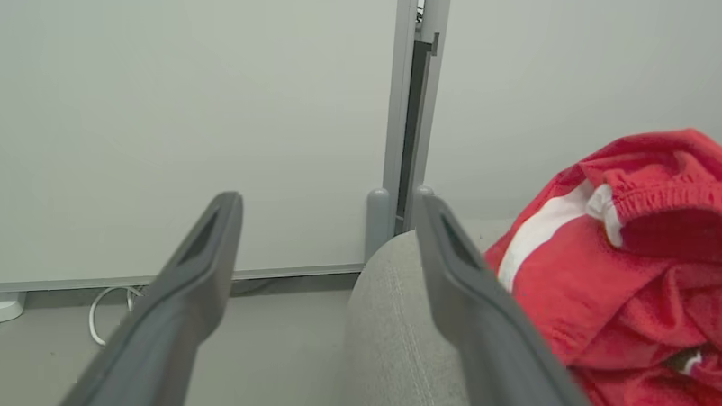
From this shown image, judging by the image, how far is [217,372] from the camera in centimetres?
70.7

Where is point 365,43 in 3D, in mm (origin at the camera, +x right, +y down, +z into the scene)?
(6, -233, 633)

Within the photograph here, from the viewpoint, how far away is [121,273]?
2.488ft

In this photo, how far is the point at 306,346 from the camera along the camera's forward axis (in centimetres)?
76.6

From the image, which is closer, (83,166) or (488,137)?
(83,166)

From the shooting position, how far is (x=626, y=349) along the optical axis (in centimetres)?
24.7

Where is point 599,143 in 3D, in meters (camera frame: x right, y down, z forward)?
(0.410, -0.103, 0.777)

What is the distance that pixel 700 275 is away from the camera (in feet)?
0.82

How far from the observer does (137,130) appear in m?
0.64

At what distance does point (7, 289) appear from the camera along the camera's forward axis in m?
0.74

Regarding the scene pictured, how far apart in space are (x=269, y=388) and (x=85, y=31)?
1.922 feet

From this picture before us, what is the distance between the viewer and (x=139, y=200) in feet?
2.28

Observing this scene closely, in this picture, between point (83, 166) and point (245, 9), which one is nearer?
point (245, 9)

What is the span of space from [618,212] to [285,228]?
1.943 ft

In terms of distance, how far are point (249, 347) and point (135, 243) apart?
0.872ft

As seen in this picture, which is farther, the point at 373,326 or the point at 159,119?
the point at 159,119

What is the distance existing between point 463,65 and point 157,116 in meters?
0.47

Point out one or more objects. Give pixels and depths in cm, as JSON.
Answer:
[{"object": "seat", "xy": [389, 369], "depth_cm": 35.1}]
